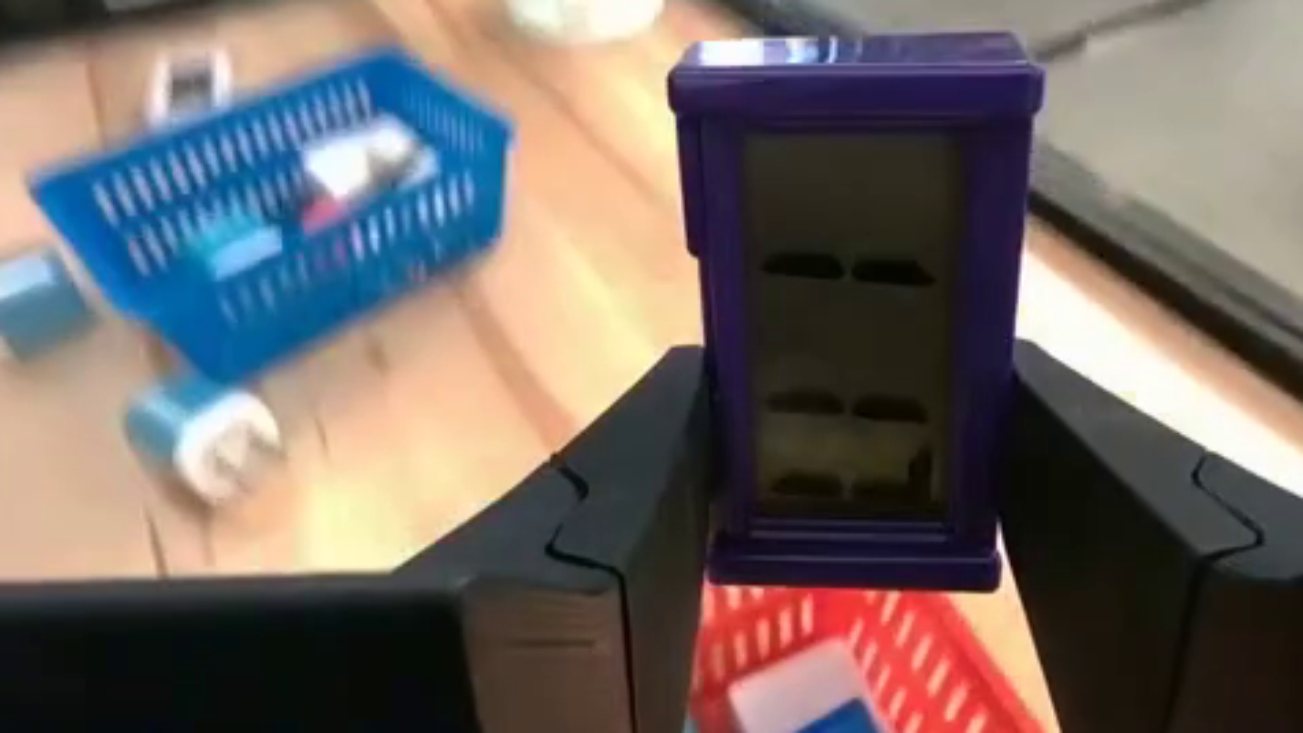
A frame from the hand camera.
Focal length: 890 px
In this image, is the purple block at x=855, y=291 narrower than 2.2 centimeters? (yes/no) no
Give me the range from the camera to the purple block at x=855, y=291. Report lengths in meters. That's 0.095 meters.
